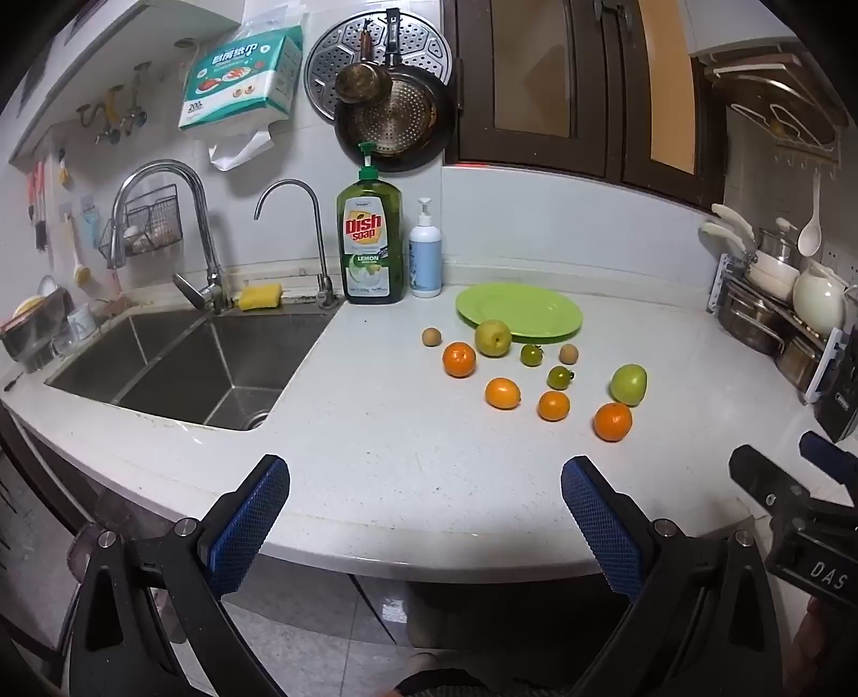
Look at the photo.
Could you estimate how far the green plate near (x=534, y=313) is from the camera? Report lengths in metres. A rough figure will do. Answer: It's 0.56 m away.
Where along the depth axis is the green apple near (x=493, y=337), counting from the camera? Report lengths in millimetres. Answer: 420 mm.
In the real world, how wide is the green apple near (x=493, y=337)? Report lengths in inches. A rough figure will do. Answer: About 2 in.
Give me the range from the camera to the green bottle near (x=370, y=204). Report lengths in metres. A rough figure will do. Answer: Estimated at 0.49 m.
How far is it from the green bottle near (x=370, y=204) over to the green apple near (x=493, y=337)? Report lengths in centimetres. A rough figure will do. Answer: Around 30 cm, point to point.
